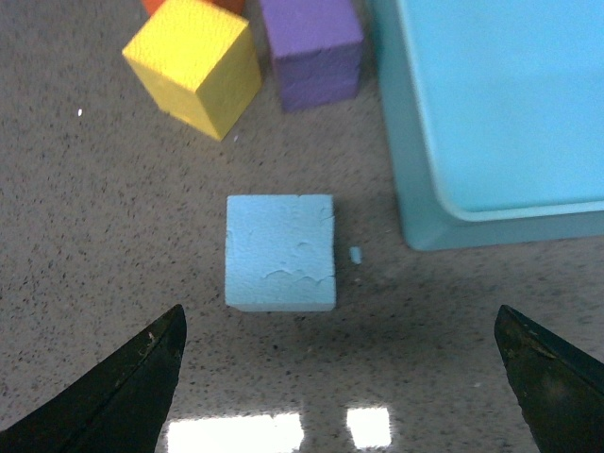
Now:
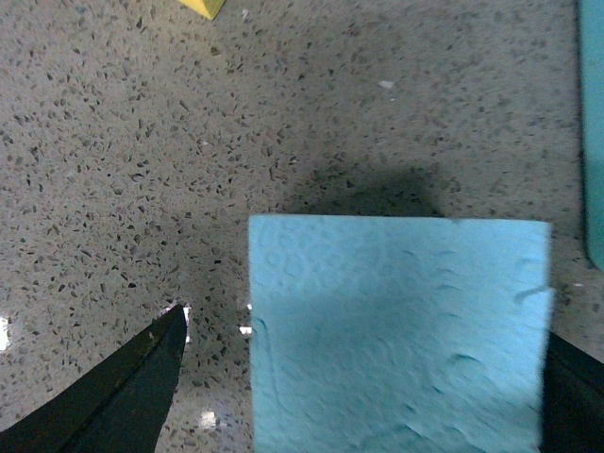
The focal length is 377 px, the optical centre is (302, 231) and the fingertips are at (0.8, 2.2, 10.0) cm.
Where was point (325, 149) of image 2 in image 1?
[272, 192]
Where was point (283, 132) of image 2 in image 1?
[252, 188]
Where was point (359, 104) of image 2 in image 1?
[287, 174]
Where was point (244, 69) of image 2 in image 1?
[234, 161]
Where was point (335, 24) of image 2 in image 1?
[277, 141]
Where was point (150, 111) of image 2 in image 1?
[189, 180]
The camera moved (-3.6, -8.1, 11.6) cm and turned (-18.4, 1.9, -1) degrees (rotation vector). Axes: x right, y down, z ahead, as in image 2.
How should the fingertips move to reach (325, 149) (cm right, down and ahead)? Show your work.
In image 1: (272, 192)
Lens distortion: small
Without the rotation = (272, 192) rotated by (18.4, -1.9, 1) degrees = (258, 60)
Shift in y = 60 - 149 = -89 px
Pixels from centre = 60 - 231 = -171 px
Depth = (focal length × move down - pixels from centre × move ahead) / shift = (377 × (-8.1) - (-171) × 11.6) / (-89) = (-3053.7 - (-1983.6)) / (-89) = -1070.1 / (-89) = 12.0 cm
Right of the camera = (x - centre x) × depth / focal length = (325 - 302) × 12.0 / 377 = 0.7 cm
Down from the camera = (y - centre y) × depth / focal length = (149 - 231) × 12.0 / 377 = -2.6 cm
Offset = (right, down, depth) - fingertips = (0.7, -2.6, 12.0) - (0.8, 2.2, 10.0) = (-0.1, -4.8, 2.0) cm
Between the fingers? no
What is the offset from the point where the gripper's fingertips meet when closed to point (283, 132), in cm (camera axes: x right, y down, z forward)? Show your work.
In image 1: (252, 188)
Lens distortion: small
Without the rotation = (252, 188) rotated by (18.4, -1.9, 1) degrees = (236, 54)
Shift in y = 54 - 132 = -78 px
Pixels from centre = 54 - 231 = -177 px
Depth = (focal length × move down - pixels from centre × move ahead) / shift = (377 × (-8.1) - (-177) × 11.6) / (-78) = (-3053.7 - (-2053.2)) / (-78) = -1000.5 / (-78) = 12.8 cm
Right of the camera = (x - centre x) × depth / focal length = (283 - 302) × 12.8 / 377 = -0.6 cm
Down from the camera = (y - centre y) × depth / focal length = (132 - 231) × 12.8 / 377 = -3.4 cm
Offset = (right, down, depth) - fingertips = (-0.6, -3.4, 12.8) - (0.8, 2.2, 10.0) = (-1.4, -5.6, 2.8) cm
Between the fingers? no
